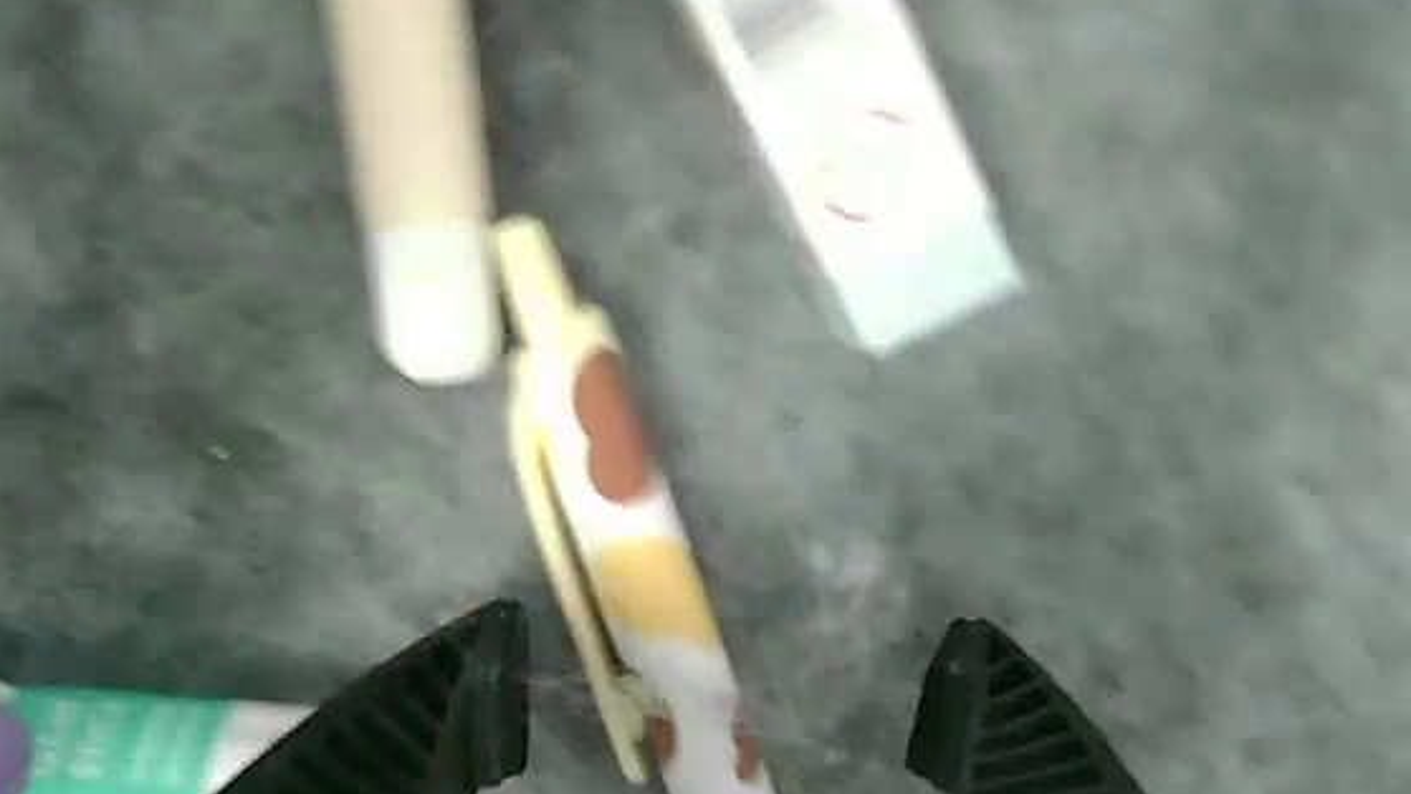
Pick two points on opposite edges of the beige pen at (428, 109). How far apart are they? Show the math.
Actual size ≈ 1.4 cm
Edge pixels: (341, 120), (479, 103)
Size in the image = √((479 − 341)² + (120 − 103)²) = 139 px
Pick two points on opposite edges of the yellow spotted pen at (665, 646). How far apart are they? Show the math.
Actual size ≈ 1.5 cm
Edge pixels: (586, 675), (718, 628)
Size in the image = √((718 − 586)² + (675 − 628)²) = 140 px
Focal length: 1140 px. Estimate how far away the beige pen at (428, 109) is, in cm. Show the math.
Depth = focal length × actual size ÷ size in the image = 1140 × 1.4 ÷ 139 = 11.5 cm
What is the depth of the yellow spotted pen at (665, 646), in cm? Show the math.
Depth = focal length × actual size ÷ size in the image = 1140 × 1.5 ÷ 140 = 12.2 cm
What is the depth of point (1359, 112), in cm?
12.6
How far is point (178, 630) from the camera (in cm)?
12.5
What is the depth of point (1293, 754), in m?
0.135
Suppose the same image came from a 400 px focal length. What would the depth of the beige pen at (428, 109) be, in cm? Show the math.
Depth = focal length × actual size ÷ size in the image = 400 × 1.4 ÷ 139 = 4.0 cm
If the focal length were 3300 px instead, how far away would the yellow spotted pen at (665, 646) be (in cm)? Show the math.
Depth = focal length × actual size ÷ size in the image = 3300 × 1.5 ÷ 140 = 35.4 cm
